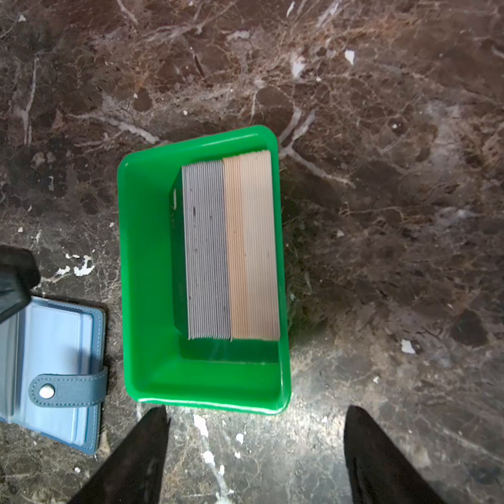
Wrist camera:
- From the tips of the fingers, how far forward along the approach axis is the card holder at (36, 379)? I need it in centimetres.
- 8.0 centimetres.
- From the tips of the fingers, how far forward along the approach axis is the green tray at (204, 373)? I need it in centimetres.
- 6.4 centimetres.
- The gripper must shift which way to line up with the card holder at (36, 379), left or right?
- Left.
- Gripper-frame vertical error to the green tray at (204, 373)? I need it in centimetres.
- 4.7 centimetres down.
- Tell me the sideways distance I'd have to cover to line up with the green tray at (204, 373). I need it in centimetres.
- 2.8 centimetres left.
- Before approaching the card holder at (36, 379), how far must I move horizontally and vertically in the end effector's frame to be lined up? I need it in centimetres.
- 14.8 centimetres left / 6.8 centimetres down.
